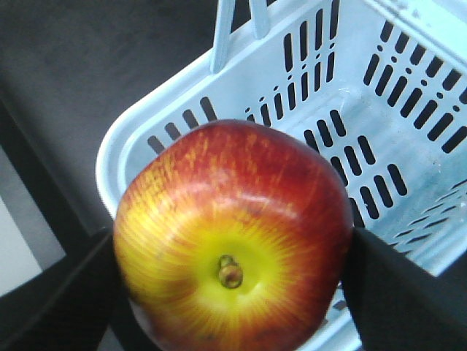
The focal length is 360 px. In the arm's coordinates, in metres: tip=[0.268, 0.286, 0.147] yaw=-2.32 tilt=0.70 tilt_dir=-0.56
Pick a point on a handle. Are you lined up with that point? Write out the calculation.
Handle: pixel (224, 32)
Going straight down, the gripper lands at: (233, 253)
Error right in the picture ≈ -0.015 m
Error up in the picture ≈ 0.132 m
Picture right, in the arm's axes = (cos(yaw), sin(yaw)) = (cos(-2.32), sin(-2.32)) = (-0.681, -0.732)
Picture up, in the arm's axes = (-sin(yaw), cos(yaw)) = (0.732, -0.681)
Move = error right · picture right + error up · picture up = -0.015 · (-0.681, -0.732) + 0.132 · (0.732, -0.681) = (0.107, -0.079) m
New position = tip + move = (0.268, 0.286) + (0.107, -0.079) = (0.375, 0.207) m
Distance to move = √(0.107² + (-0.079)²) = 0.133 m
Lined up (within 0.02 m)? 0.133 ≥ 0.02, so no
